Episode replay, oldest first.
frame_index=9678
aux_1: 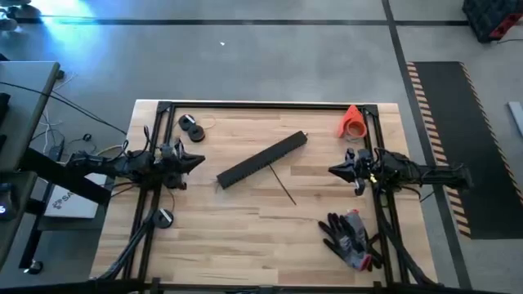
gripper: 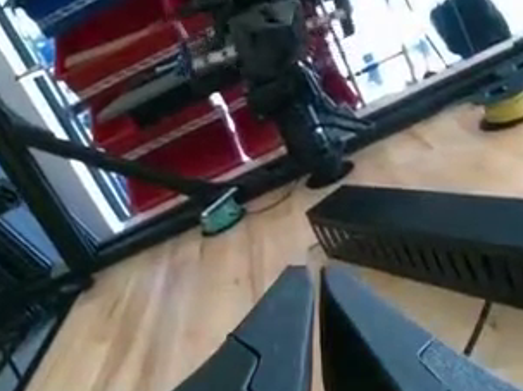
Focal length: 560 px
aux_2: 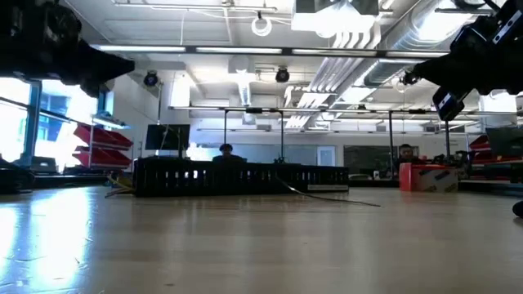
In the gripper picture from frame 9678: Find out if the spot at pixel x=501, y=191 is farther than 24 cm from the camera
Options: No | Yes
Yes
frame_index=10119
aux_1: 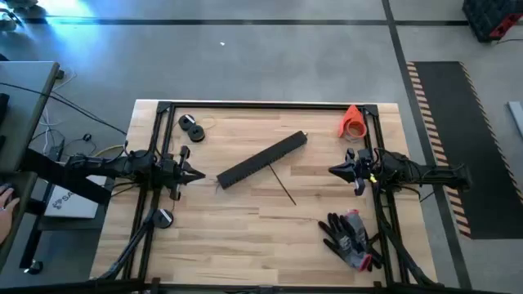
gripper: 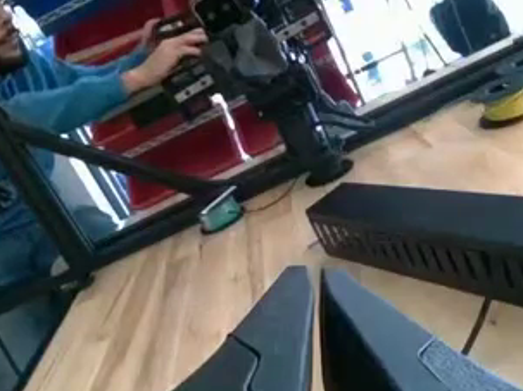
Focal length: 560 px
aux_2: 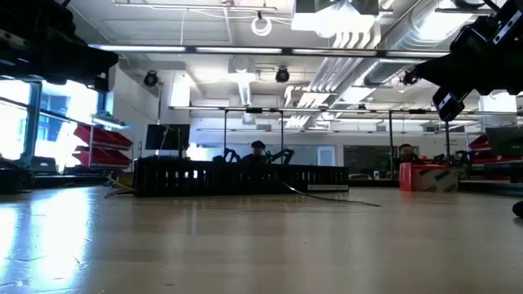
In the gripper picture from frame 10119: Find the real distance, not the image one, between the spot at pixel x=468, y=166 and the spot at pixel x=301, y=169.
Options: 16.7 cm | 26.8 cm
26.8 cm
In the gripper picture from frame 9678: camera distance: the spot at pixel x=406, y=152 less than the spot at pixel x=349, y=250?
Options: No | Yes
No
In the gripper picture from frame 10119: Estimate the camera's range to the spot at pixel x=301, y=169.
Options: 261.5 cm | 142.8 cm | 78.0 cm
78.0 cm
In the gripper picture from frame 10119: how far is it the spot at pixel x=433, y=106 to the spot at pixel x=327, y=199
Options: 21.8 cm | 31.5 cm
31.5 cm
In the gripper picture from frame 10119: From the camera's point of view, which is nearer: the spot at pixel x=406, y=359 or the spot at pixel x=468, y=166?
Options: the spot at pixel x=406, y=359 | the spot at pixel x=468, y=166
the spot at pixel x=406, y=359
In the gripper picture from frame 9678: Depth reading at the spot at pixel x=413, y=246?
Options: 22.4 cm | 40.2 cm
40.2 cm
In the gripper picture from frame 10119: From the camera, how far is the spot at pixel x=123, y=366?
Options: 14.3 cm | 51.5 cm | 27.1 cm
51.5 cm
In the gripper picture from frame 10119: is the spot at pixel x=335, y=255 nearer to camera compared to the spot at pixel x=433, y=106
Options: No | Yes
Yes
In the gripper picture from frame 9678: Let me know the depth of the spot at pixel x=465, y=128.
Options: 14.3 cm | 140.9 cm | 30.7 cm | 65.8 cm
65.8 cm
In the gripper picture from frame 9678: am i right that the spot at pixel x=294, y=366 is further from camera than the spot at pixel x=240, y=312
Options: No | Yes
No
